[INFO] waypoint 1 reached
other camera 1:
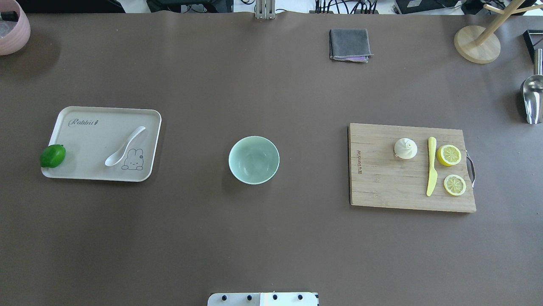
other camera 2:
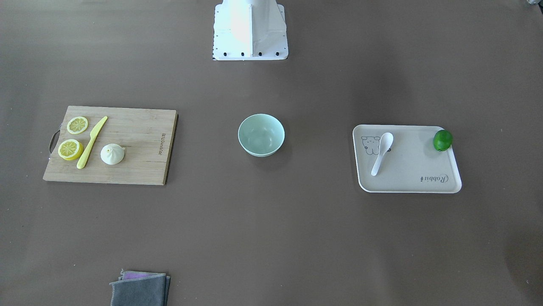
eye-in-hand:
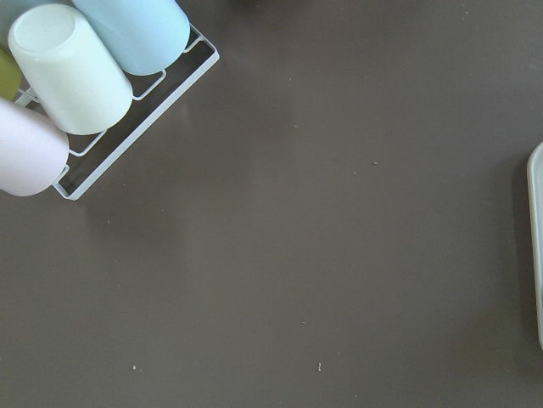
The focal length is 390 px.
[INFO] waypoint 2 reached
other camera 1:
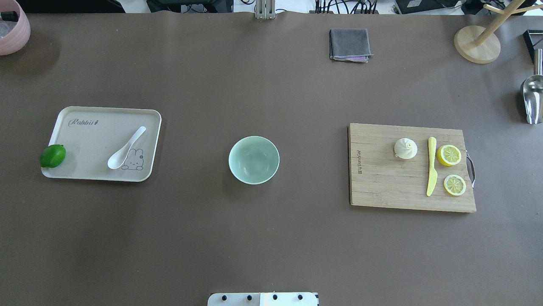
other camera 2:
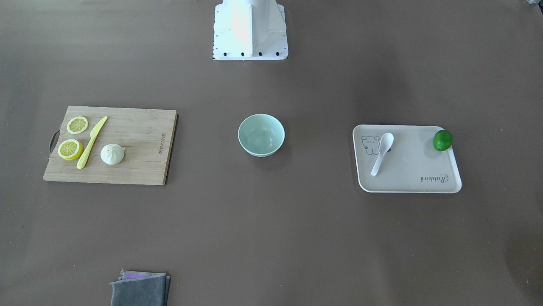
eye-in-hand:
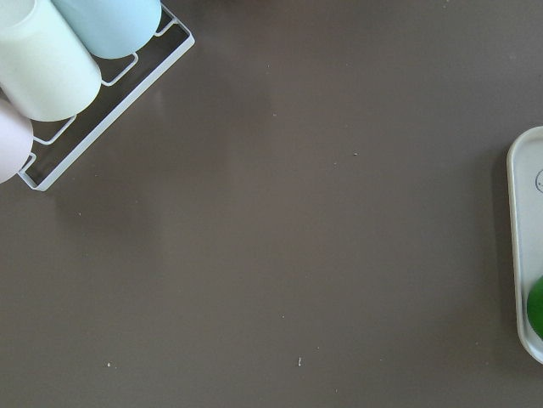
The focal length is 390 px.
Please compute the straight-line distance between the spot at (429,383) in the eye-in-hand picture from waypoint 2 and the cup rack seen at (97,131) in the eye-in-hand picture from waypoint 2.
About 40.6 cm
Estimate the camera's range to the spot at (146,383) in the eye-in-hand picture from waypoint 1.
About 39.8 cm
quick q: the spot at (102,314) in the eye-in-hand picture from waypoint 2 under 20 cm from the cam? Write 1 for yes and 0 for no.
0
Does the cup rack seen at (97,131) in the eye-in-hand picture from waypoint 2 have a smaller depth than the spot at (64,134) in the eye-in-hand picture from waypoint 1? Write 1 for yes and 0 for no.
0
